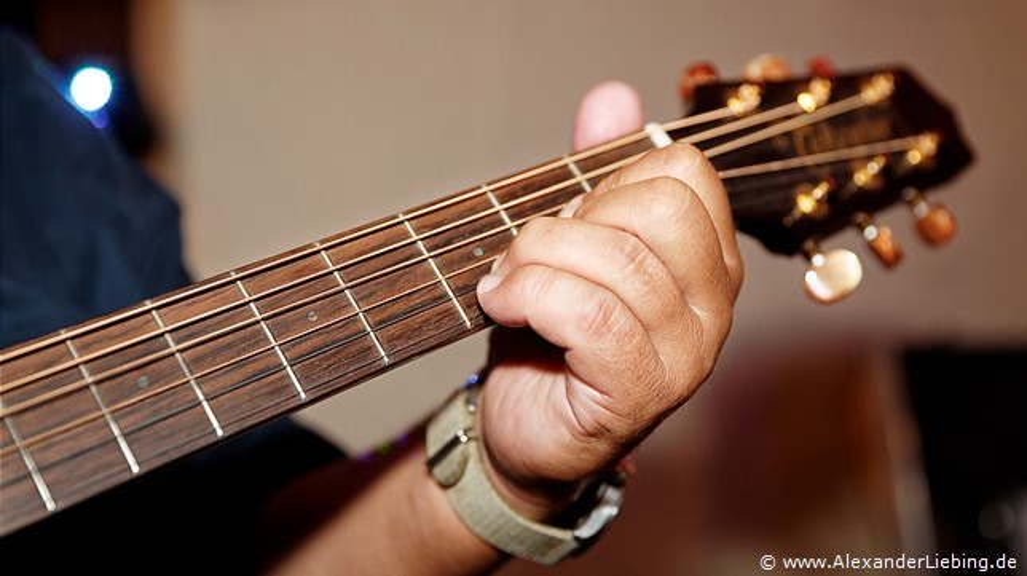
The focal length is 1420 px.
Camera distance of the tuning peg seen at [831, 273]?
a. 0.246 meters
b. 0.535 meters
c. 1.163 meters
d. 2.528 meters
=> b
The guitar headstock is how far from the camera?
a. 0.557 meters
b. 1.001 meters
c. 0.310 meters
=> a
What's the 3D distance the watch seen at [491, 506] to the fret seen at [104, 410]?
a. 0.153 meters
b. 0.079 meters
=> a
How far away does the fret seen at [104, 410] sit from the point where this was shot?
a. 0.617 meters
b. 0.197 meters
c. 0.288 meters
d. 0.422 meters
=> d
